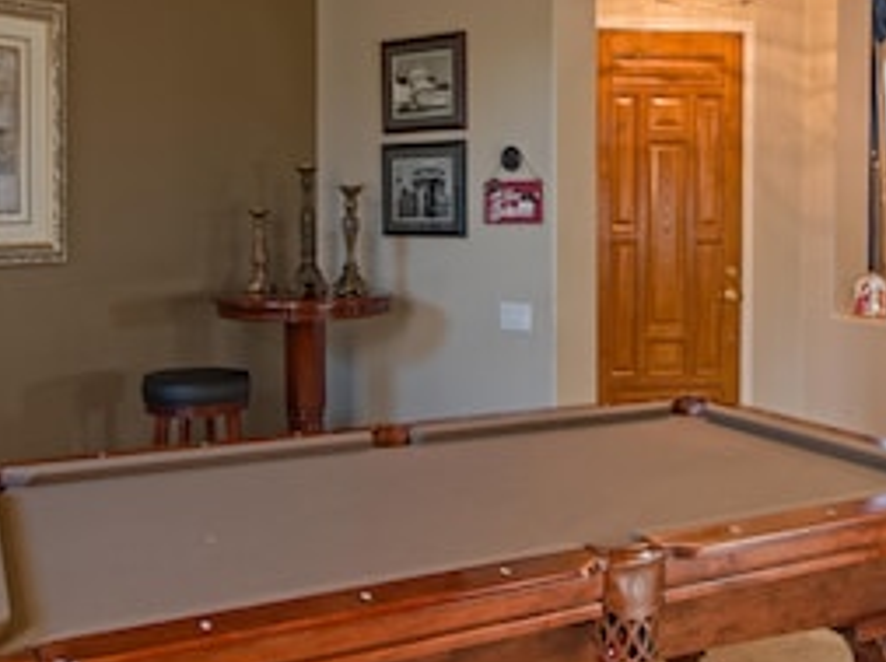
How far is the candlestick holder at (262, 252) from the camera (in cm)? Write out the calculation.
Edges: (264, 209), (260, 298)
Physical span ≈ 37.2 cm
Span in pixels = √((264 - 260)² + (298 - 209)²) = 89 px
Focal length ≈ 1030 px
Distance = focal length × physical span / span in pixels = 1030 × 37.2 / 89 = 430.5 cm
